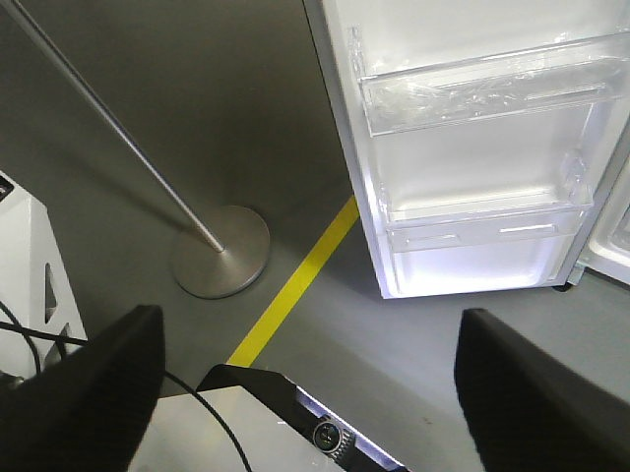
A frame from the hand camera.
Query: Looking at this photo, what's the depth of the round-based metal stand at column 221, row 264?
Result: about 50.9 in
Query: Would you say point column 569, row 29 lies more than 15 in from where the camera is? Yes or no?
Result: yes
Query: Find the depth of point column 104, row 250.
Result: about 57.4 in
